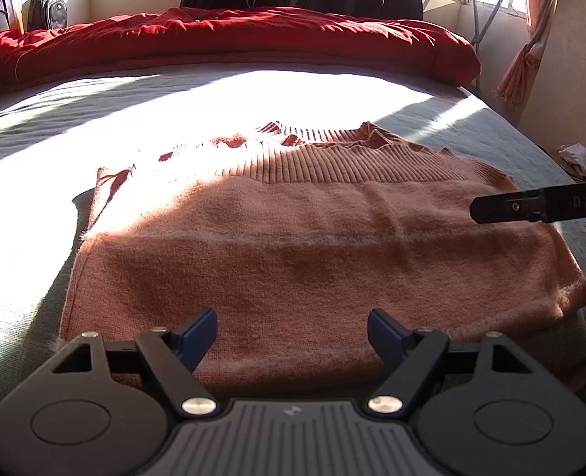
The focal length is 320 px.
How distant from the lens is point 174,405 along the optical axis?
60 millimetres

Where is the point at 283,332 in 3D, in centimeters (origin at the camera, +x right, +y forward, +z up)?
(-0.5, 18.4, -5.6)

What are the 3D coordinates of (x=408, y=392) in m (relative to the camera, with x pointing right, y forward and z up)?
(0.027, 0.064, -0.036)

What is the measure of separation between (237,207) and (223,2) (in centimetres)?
124.7

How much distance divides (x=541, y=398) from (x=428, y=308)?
16.3 cm

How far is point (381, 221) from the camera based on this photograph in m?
0.261

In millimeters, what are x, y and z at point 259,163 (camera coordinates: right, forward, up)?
(-34, 313, 75)

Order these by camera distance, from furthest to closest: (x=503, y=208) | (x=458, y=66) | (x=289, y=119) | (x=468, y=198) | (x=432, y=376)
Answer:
(x=458, y=66)
(x=289, y=119)
(x=468, y=198)
(x=503, y=208)
(x=432, y=376)

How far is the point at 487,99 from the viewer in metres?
1.866

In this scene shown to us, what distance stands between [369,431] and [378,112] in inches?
22.29

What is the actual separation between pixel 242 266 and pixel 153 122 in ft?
1.095

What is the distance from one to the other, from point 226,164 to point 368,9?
5.191ft

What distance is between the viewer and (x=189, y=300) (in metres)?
0.194

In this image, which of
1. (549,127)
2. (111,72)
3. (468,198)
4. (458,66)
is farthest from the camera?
(549,127)

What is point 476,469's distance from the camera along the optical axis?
0.037 m

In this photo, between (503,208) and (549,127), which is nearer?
(503,208)

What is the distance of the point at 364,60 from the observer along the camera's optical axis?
31.75 inches

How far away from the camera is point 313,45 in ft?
2.518

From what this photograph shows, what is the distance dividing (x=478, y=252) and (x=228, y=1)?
52.07 inches

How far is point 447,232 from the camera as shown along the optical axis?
25.9cm

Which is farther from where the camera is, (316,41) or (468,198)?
(316,41)

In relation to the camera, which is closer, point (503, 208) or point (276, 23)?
point (503, 208)

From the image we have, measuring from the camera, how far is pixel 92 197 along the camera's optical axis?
10.85 inches
